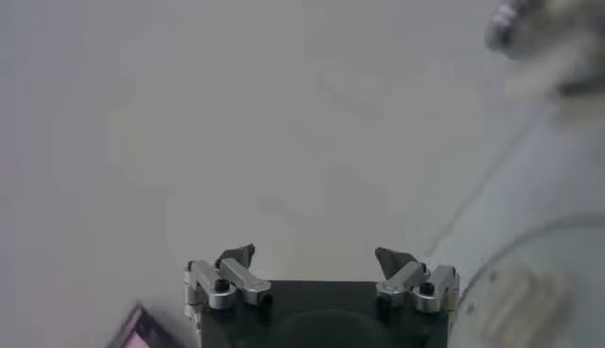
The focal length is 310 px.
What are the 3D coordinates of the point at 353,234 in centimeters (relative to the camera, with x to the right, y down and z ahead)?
(10.5, 12.7, 66.5)

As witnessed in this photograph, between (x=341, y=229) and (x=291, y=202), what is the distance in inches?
4.77

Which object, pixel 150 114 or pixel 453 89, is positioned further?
pixel 150 114

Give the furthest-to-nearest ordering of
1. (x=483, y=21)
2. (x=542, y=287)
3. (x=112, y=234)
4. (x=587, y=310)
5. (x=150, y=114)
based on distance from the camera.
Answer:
1. (x=112, y=234)
2. (x=150, y=114)
3. (x=483, y=21)
4. (x=542, y=287)
5. (x=587, y=310)

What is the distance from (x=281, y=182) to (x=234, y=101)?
19.4 centimetres

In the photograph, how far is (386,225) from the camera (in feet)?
2.144

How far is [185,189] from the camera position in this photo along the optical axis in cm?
69.0

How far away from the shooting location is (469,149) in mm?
614

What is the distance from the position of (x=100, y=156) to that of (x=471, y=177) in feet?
2.628

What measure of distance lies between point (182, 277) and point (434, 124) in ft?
2.128

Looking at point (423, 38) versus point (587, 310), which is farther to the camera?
point (423, 38)

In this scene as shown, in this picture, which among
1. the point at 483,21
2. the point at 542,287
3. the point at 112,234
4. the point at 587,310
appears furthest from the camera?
the point at 112,234

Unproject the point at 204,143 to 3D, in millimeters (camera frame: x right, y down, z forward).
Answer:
(-214, -69, 669)

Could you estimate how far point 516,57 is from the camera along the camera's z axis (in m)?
0.290

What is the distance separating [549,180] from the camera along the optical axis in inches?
18.01

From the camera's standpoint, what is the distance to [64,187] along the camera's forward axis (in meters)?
0.719

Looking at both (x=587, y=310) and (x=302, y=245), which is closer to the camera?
(x=587, y=310)

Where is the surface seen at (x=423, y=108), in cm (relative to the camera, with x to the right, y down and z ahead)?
(23.5, -13.2, 61.3)

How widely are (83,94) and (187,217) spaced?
1.158 ft

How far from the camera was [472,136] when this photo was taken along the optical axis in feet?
2.003

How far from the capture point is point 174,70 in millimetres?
650

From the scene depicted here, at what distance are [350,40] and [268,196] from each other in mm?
357

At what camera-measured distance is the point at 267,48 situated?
626mm
